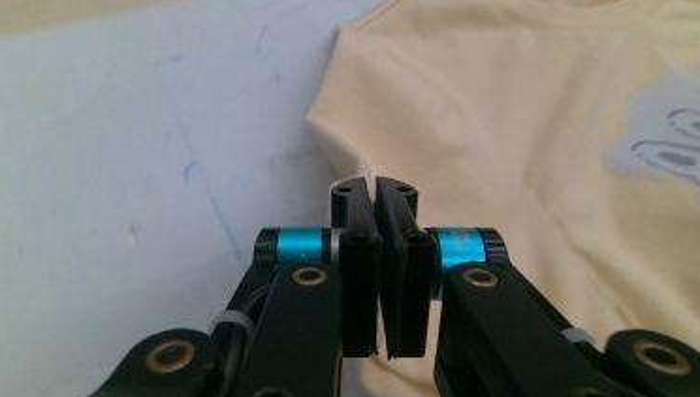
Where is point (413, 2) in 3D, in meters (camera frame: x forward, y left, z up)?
(0.249, -0.038, 0.118)

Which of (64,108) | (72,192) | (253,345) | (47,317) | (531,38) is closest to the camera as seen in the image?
(253,345)

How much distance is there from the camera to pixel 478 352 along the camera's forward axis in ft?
0.208

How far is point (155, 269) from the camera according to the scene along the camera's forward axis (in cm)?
15.0

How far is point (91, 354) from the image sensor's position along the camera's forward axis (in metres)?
0.132

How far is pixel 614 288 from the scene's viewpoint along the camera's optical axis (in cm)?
16.7

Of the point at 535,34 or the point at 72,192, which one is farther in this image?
the point at 535,34

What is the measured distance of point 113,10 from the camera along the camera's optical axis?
21.9 centimetres

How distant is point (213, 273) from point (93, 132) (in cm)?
9.0

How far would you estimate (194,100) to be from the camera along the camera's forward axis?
7.61 inches

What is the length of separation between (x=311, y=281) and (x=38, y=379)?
0.118 m

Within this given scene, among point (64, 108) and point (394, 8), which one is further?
point (394, 8)

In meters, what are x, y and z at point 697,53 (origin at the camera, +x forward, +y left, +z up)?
(0.249, -0.204, 0.085)

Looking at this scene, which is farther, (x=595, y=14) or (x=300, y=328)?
(x=595, y=14)

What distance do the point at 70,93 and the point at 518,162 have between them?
21.4cm

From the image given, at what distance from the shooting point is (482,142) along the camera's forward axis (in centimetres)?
20.1

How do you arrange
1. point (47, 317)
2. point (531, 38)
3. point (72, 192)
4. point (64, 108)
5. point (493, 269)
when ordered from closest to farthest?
point (493, 269) → point (47, 317) → point (72, 192) → point (64, 108) → point (531, 38)

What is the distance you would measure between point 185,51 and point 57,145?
0.253 feet

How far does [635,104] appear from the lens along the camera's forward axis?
0.709 feet

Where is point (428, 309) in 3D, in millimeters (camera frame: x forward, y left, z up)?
(85, -16, -23)

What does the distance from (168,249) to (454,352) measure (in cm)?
11.9

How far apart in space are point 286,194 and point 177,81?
0.084 metres

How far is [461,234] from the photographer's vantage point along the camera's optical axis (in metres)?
0.090
